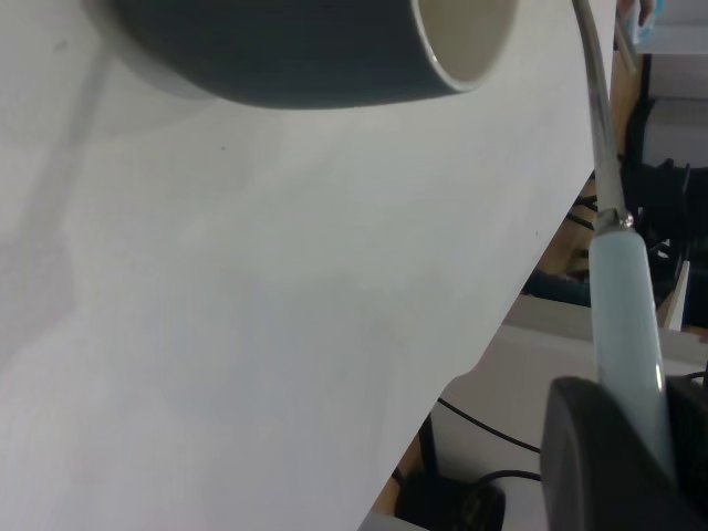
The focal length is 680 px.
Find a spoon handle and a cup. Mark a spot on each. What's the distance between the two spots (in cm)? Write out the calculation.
Spoon handle: pixel (625, 321), depth ≈ 11.5 cm
Cup: pixel (288, 50), depth ≈ 16.2 cm
Difference in the image plane ≈ 8.7 cm
Depth difference = 16.2 - 11.5 = 4.7 cm
Total distance = sqrt(difference in the image plane^2 + depth difference^2) = sqrt(8.7^2 + 4.7^2) = 9.9 cm
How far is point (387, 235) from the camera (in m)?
0.352
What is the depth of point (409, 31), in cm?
15.0
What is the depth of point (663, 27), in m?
1.329
